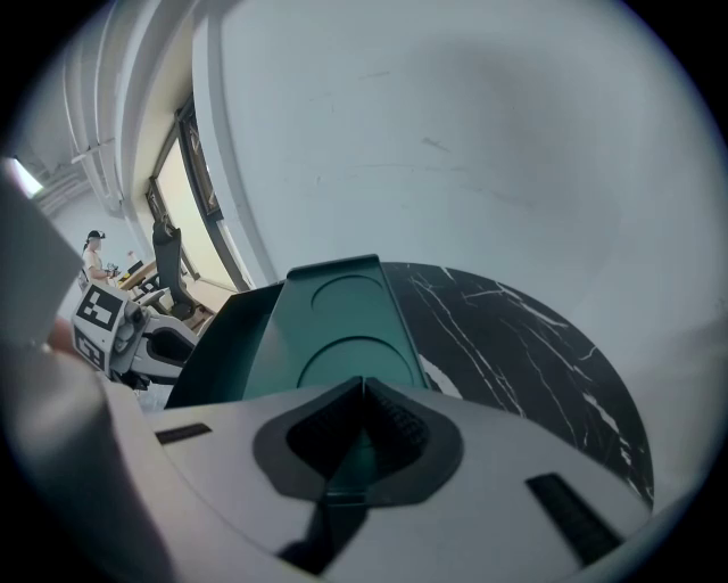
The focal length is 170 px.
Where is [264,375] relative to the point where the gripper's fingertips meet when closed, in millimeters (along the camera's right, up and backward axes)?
(-81, -19, -21)

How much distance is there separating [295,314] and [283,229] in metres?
0.40

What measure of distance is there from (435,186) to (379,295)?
239mm

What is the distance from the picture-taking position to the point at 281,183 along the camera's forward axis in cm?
37.2

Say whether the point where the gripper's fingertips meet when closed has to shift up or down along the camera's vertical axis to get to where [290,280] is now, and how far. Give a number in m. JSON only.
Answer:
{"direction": "up", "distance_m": 0.068}

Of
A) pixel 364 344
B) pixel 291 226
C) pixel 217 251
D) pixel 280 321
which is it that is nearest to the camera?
pixel 364 344

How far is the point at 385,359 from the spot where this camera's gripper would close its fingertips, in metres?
0.03

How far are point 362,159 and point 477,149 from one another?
206 mm

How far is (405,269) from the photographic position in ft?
1.19

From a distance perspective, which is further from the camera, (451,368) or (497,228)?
(497,228)

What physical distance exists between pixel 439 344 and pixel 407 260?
0.22 metres

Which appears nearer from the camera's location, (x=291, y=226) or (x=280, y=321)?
(x=280, y=321)

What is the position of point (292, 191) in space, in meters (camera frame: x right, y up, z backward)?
(-0.184, 0.252, -0.376)

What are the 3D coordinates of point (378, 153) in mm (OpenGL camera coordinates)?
(22, 256, -264)

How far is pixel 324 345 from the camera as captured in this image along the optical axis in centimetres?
14.4

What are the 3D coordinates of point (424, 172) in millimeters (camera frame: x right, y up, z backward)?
(104, 211, -258)

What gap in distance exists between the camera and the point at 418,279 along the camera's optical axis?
1.075 feet

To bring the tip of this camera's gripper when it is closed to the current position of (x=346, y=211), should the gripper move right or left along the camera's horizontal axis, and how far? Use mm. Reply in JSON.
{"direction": "left", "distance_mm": 37}

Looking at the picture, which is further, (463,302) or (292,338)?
(463,302)

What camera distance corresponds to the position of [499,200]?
0.23 meters

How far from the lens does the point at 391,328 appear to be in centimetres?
14.6

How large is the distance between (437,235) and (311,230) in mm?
314

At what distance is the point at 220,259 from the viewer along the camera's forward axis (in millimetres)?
1171

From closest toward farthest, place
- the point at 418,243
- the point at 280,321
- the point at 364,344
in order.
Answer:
the point at 364,344 → the point at 280,321 → the point at 418,243

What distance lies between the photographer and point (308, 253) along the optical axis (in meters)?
0.48

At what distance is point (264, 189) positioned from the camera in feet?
1.31

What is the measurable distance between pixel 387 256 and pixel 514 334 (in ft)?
0.96
